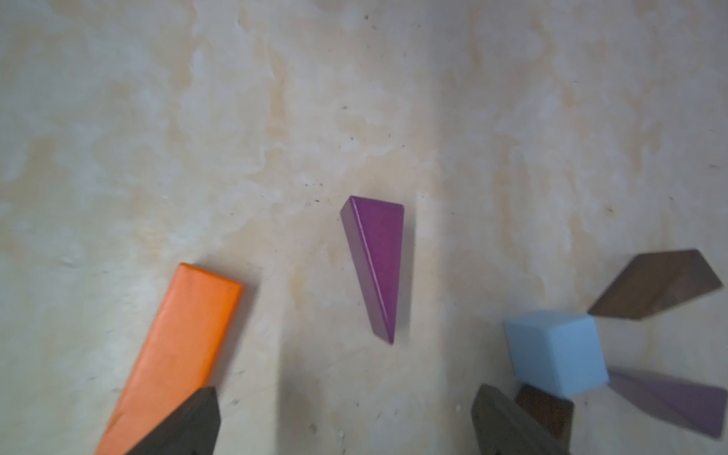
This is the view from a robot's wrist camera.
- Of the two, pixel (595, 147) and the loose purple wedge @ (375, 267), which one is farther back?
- As for pixel (595, 147) and the loose purple wedge @ (375, 267), the farther away is pixel (595, 147).
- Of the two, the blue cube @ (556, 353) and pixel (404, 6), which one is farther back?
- As for the blue cube @ (556, 353) and pixel (404, 6), the farther away is pixel (404, 6).
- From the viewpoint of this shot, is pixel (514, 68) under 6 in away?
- No.
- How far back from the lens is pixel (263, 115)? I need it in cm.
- The camera is separated from pixel (263, 115) by 15.1 cm.
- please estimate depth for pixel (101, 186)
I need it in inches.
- Pixel (101, 186) lies at roughly 5.0 in from the camera.
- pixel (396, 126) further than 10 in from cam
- No.
